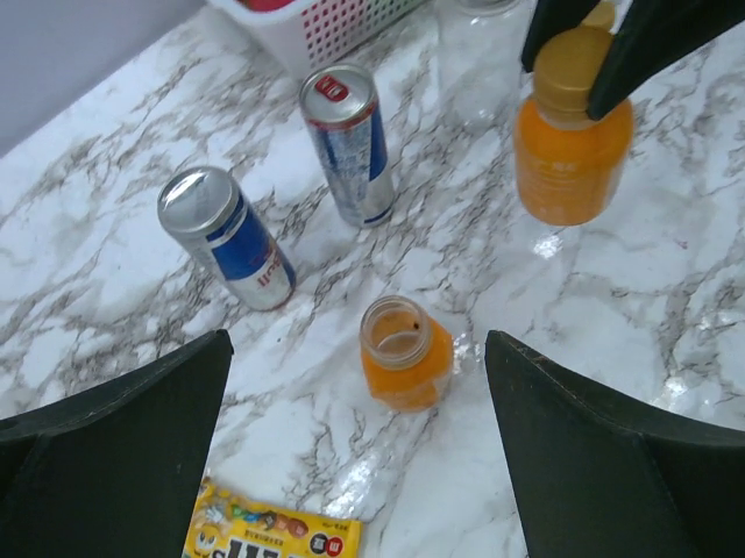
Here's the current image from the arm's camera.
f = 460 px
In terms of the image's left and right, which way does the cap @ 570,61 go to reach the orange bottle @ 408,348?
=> left
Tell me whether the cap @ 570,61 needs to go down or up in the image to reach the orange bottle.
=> down
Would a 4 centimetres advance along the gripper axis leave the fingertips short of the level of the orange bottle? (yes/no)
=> Yes
